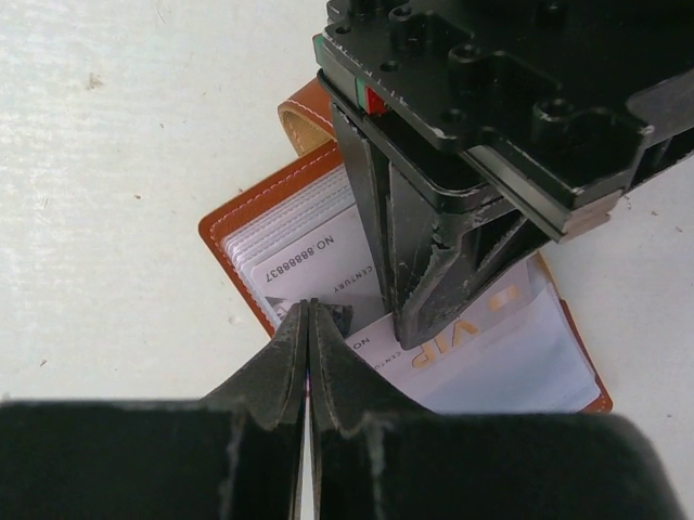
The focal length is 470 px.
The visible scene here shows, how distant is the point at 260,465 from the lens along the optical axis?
0.141 feet

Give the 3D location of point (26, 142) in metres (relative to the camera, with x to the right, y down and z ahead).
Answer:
(-0.098, -0.036, 0.135)

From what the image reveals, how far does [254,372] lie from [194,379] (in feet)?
0.29

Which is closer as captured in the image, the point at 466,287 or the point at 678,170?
the point at 466,287

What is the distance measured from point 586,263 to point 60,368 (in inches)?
7.98

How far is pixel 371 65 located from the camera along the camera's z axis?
88 millimetres

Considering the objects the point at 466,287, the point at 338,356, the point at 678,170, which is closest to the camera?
the point at 338,356

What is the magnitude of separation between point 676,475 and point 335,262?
21.0 cm

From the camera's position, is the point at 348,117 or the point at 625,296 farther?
the point at 625,296

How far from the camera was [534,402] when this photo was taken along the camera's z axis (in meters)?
0.19

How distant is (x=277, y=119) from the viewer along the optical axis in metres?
0.15

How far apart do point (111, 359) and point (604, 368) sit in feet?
0.66

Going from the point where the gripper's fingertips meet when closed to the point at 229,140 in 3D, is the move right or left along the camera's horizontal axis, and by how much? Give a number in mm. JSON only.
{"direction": "left", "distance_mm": 25}

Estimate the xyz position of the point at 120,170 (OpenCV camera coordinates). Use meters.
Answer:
(-0.072, -0.029, 0.144)

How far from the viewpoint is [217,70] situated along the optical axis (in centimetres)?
14.4

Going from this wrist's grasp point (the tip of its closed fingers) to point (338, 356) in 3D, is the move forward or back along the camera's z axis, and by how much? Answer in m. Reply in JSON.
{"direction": "back", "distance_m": 0.049}

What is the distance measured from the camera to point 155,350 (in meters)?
0.16

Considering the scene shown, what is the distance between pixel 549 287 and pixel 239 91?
0.13 m

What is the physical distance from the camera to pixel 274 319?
0.513 ft

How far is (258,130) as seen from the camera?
0.496 ft

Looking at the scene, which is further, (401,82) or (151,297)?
(151,297)

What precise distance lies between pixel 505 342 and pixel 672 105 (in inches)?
4.85

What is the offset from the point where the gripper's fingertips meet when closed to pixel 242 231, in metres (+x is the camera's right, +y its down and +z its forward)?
(-0.021, -0.026, 0.001)

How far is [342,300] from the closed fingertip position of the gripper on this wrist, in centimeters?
1.7

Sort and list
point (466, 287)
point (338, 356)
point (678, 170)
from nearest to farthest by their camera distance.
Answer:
1. point (338, 356)
2. point (466, 287)
3. point (678, 170)

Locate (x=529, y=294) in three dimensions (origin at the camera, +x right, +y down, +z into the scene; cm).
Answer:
(6.7, 1.3, 17.7)

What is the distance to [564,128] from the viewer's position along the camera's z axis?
0.06m
